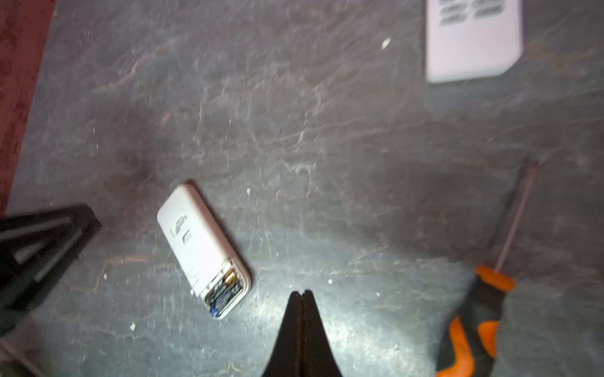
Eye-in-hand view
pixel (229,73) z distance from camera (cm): 24.9
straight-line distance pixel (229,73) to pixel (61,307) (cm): 40.0
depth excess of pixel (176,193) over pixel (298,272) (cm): 4.3
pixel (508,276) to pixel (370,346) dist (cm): 10.7
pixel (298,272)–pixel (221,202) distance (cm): 10.9
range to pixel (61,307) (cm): 31.1
